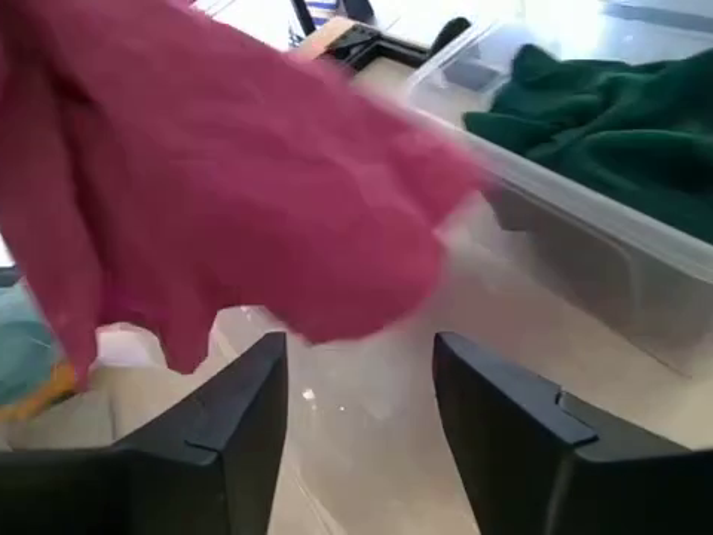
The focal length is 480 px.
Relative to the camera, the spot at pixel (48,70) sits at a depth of 15 cm.
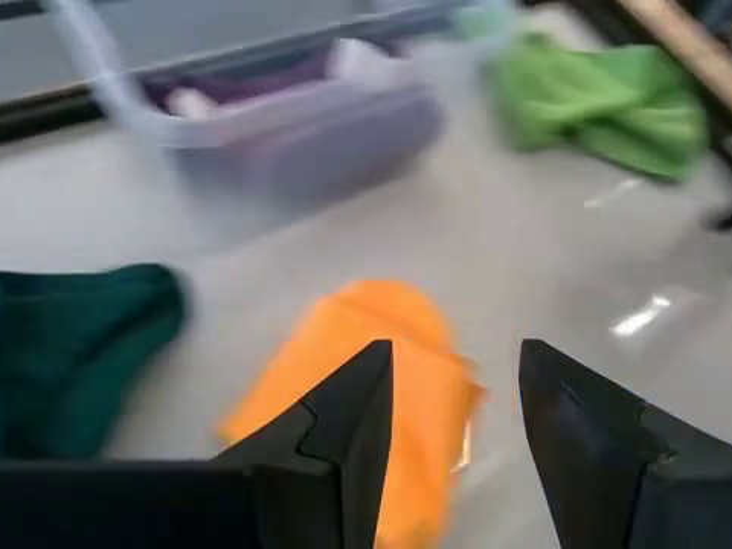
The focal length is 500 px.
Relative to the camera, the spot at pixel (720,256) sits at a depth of 46 cm.
